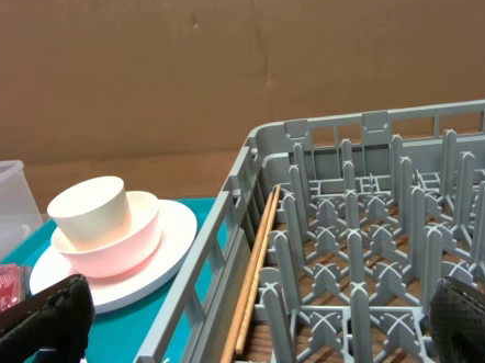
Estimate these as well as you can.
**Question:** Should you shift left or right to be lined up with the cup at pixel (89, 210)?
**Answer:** left

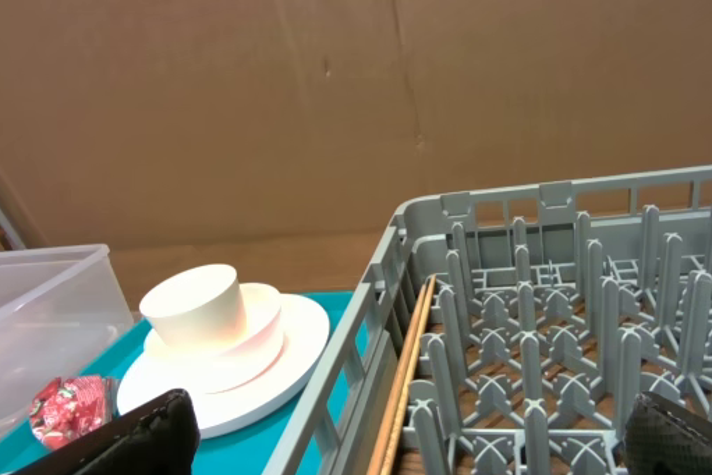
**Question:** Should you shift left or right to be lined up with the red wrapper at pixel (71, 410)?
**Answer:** left

